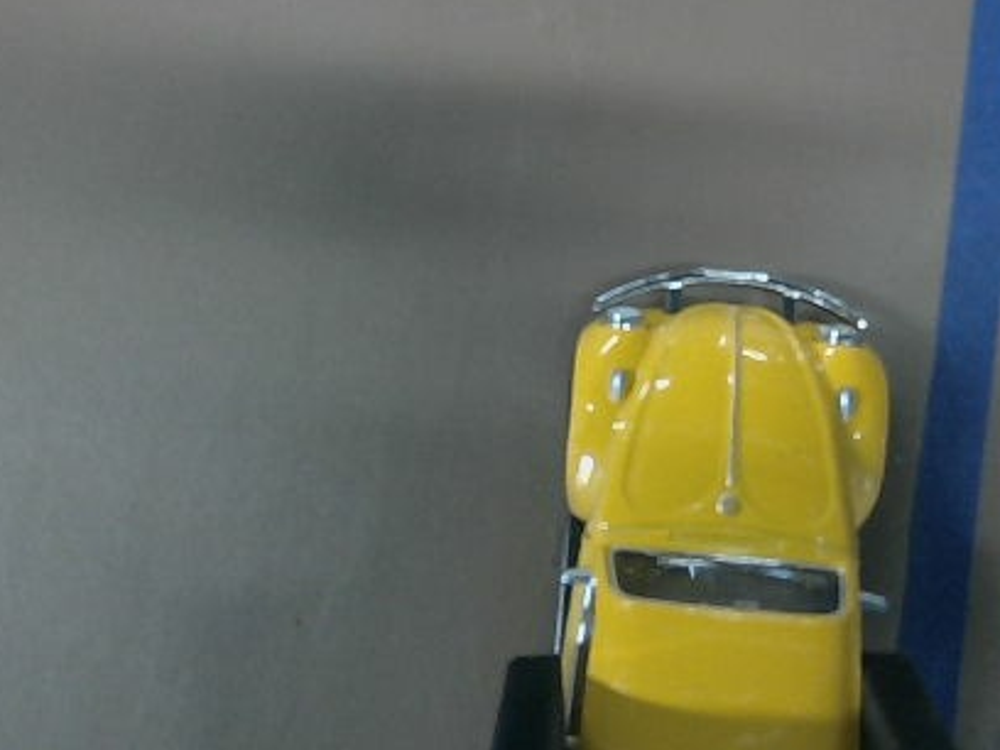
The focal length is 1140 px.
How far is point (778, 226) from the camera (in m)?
0.198
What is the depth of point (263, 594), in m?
0.190
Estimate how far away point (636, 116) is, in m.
0.201
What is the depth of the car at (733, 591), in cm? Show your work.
Actual span ≈ 3.8 cm
Edges: (563, 584), (862, 598)
Apparent span = sqrt((862 - 563)^2 + (598 - 584)^2) = 299 px
Distance from the camera = focal length * actual span / apparent span = 1140 * 3.8 / 299 = 14.5 cm
